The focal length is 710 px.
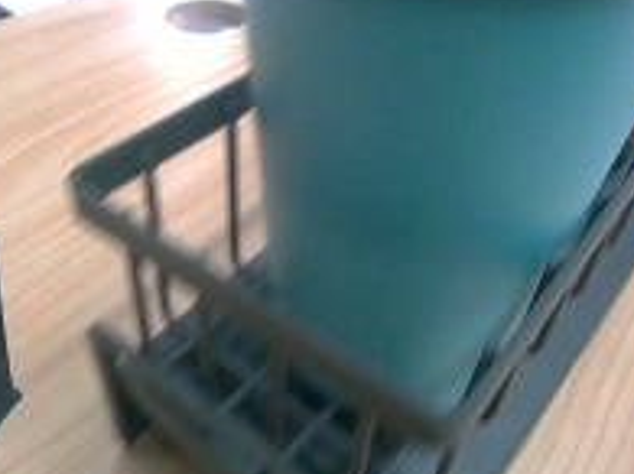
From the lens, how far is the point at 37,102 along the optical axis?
34.7 cm

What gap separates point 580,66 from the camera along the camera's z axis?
9.8 centimetres

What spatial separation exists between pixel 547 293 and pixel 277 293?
0.058 metres

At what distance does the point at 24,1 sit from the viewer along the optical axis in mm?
1754

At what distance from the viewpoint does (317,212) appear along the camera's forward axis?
127mm

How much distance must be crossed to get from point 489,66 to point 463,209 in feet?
0.089

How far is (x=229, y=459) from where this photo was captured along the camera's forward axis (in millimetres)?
180

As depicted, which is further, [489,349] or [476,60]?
[489,349]

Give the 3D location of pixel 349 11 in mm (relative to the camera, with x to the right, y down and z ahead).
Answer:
(4, -31, 96)

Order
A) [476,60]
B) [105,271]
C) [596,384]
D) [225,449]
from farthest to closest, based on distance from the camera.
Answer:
[105,271] > [596,384] > [225,449] > [476,60]

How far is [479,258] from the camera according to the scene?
0.413 ft

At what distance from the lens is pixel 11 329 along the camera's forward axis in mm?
241

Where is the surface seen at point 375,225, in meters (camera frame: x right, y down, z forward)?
(0.010, -0.002, 0.122)

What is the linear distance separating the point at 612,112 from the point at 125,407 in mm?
149

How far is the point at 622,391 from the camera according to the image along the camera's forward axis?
23.9 cm

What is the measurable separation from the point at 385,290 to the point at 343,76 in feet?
0.149

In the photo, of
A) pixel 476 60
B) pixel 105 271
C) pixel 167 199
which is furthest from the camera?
pixel 167 199

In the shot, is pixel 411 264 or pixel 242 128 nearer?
pixel 411 264

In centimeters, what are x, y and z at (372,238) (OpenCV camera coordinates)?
(1.0, 0.0, 12.4)

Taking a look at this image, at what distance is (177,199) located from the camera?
0.299m

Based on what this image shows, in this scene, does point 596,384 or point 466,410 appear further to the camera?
point 596,384

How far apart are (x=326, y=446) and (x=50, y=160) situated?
207 millimetres

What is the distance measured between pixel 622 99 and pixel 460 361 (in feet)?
0.213
